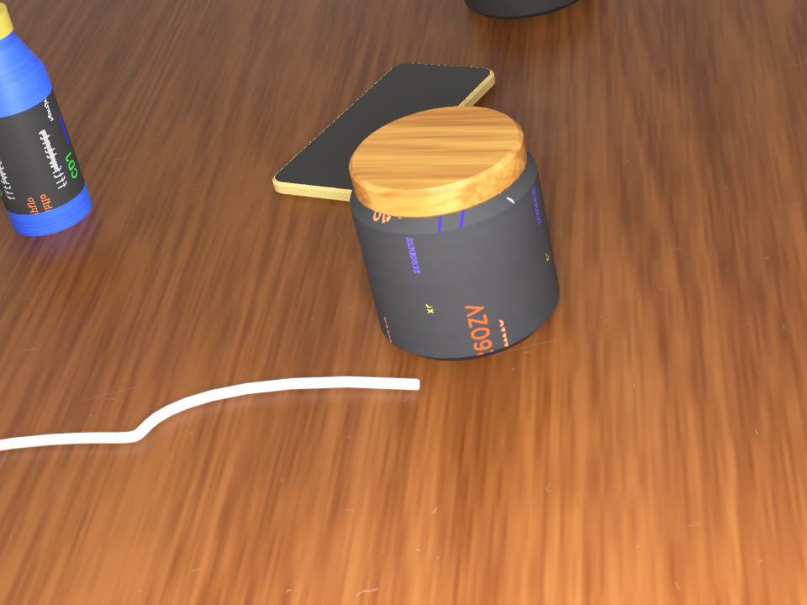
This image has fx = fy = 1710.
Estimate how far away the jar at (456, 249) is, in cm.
83.1
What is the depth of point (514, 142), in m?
0.783
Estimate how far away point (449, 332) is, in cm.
79.8
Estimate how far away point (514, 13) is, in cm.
112.7
